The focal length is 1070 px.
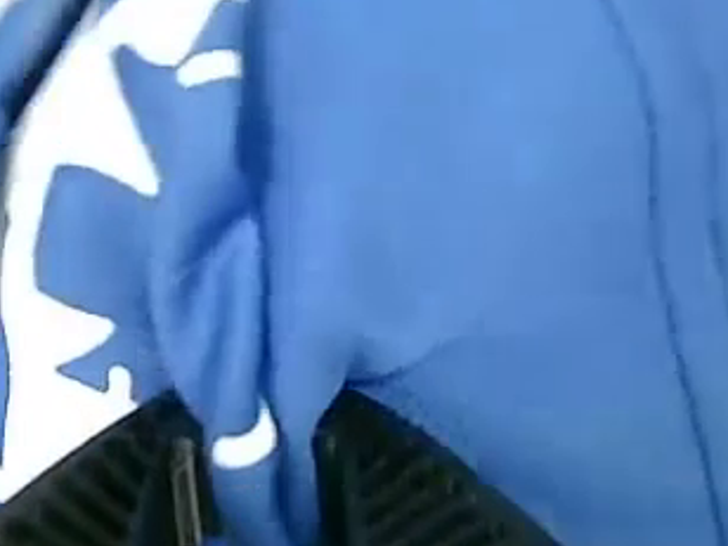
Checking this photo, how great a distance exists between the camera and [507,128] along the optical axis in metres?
0.136

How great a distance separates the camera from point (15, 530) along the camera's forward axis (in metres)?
0.098

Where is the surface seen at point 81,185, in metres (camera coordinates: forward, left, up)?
(0.135, 0.036, 0.011)

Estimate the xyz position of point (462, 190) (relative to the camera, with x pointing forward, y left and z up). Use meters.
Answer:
(0.137, -0.012, 0.011)

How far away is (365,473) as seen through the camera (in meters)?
0.111

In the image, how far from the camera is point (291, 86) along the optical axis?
0.136 metres

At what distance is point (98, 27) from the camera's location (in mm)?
134

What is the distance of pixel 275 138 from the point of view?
13.5cm

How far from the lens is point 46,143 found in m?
0.136

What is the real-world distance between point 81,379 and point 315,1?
0.058 meters

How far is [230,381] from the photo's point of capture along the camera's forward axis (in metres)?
0.126

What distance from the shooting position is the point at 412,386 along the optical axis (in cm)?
13.9

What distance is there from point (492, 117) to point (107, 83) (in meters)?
0.049

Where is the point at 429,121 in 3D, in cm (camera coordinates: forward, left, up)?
(13.6, -0.8, 1.9)
